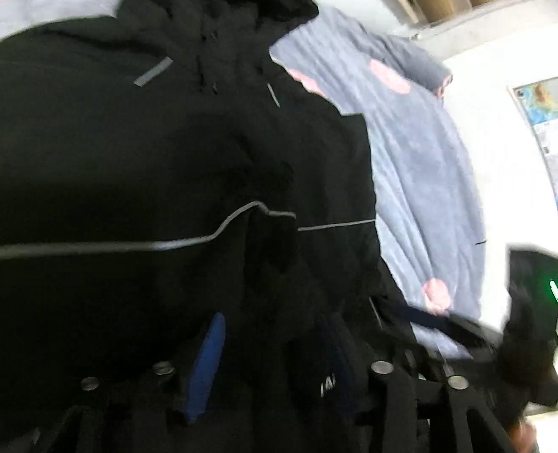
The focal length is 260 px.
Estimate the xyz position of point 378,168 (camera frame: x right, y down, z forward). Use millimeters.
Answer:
(159, -95, 390)

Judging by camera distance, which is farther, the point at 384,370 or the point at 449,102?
the point at 449,102

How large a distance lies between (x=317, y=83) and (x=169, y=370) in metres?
0.39

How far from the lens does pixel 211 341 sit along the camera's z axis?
9.3 centimetres

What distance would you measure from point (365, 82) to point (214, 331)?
0.51 metres

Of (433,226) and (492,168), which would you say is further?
(492,168)

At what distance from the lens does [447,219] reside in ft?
1.51

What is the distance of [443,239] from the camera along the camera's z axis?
45.1 centimetres

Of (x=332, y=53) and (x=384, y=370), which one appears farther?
(x=332, y=53)

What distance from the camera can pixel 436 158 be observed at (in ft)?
1.55

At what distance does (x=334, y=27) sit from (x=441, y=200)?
453mm

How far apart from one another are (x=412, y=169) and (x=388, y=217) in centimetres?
15.4

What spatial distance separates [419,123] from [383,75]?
0.462 ft

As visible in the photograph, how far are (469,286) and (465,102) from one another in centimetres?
66.8

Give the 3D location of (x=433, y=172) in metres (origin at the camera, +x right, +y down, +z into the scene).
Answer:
(0.318, -0.117, 0.467)

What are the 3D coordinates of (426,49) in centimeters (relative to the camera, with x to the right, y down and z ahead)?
(44.6, -55.4, 56.6)

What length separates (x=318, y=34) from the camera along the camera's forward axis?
0.40 meters

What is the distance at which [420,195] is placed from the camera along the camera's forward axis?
45.1 centimetres

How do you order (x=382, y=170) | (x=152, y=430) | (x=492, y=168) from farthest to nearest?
(x=492, y=168), (x=382, y=170), (x=152, y=430)

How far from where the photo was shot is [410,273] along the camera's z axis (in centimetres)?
38.6

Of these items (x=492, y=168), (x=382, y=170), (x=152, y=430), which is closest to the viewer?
(x=152, y=430)

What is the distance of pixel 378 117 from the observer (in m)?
0.43

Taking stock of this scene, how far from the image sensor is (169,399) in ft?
0.19
